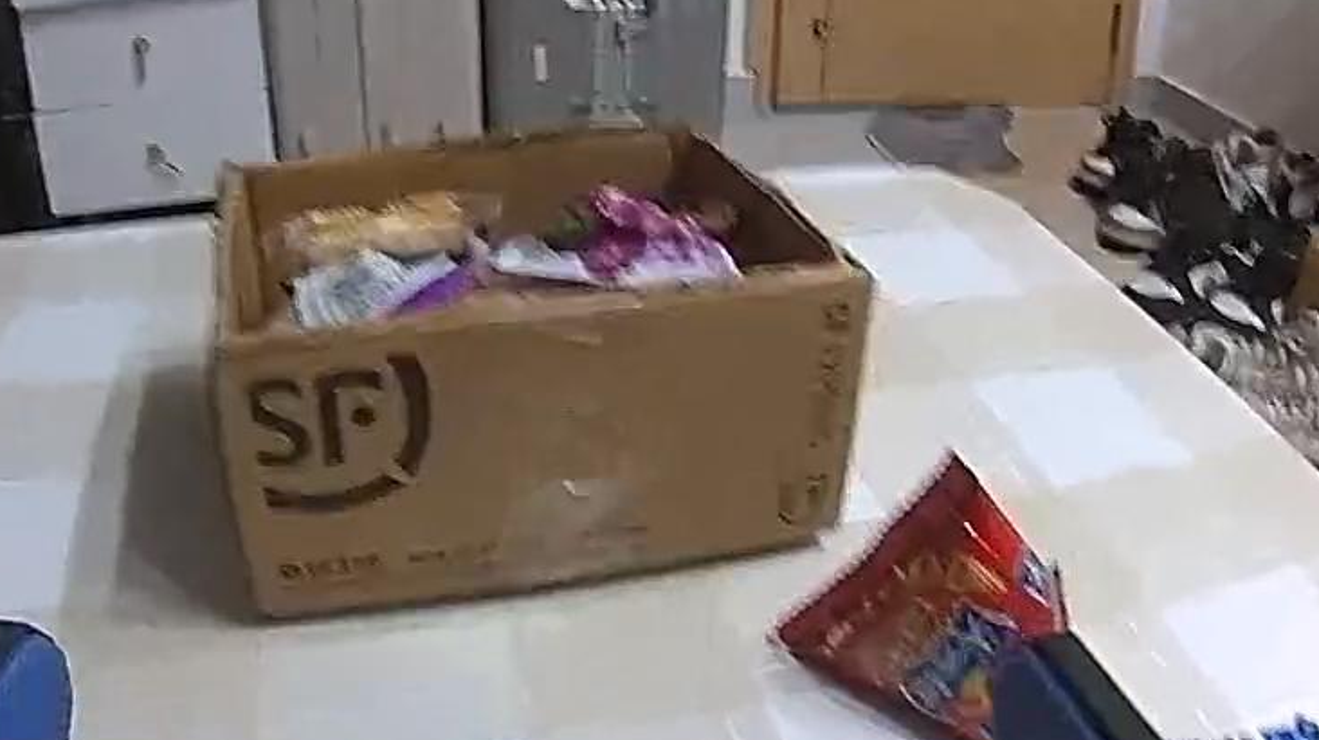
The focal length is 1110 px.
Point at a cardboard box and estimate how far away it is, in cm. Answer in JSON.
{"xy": [485, 445], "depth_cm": 38.1}
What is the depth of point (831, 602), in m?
0.386
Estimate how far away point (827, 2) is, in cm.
256.5
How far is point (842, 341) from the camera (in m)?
0.391
